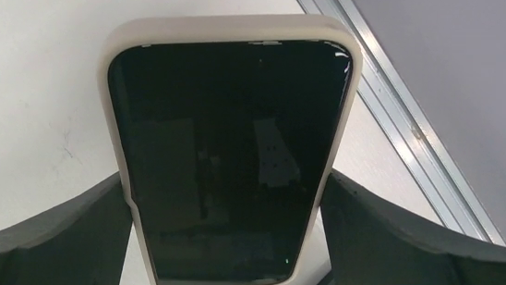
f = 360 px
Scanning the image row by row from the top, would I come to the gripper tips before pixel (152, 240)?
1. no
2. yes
2
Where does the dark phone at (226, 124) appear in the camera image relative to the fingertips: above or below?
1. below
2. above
2
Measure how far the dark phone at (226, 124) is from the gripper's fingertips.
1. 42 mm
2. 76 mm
1
